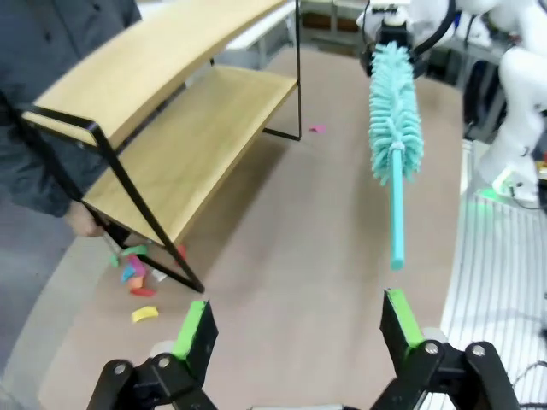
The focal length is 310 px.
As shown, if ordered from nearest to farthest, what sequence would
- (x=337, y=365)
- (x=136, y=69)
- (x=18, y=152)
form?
1. (x=136, y=69)
2. (x=337, y=365)
3. (x=18, y=152)

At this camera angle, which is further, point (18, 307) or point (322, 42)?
point (322, 42)

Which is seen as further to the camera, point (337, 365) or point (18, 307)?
point (18, 307)

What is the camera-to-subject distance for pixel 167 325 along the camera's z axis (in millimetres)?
475

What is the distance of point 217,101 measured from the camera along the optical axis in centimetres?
54.5

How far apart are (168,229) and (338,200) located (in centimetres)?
33.6

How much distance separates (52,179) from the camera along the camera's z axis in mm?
560

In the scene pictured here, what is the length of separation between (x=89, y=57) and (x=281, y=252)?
0.45 metres

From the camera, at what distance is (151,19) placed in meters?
0.40

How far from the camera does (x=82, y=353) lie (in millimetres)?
442

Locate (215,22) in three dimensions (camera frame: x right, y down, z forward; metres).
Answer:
(-0.081, -0.252, 0.358)

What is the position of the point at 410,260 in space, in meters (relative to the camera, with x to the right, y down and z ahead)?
(0.240, 0.090, 0.516)

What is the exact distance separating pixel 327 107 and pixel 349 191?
28.1 cm

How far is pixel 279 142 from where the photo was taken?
702 millimetres

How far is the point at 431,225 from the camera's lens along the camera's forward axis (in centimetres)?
55.2

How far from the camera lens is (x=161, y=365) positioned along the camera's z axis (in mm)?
91

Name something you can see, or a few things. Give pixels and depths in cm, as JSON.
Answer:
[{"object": "duster", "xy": [394, 111], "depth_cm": 36.7}]

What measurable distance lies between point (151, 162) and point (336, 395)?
1.507ft
